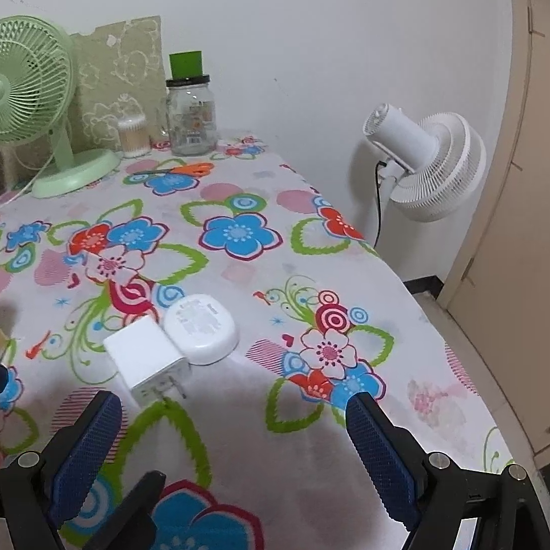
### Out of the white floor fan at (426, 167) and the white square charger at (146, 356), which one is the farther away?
the white floor fan

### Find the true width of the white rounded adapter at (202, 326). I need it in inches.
1.7 inches

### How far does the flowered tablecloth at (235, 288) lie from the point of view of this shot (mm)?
252 millimetres

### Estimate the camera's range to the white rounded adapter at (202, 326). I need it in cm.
20.1 centimetres

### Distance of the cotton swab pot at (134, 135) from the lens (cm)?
48.1 centimetres

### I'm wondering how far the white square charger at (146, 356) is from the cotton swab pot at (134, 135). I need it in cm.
47.7 centimetres

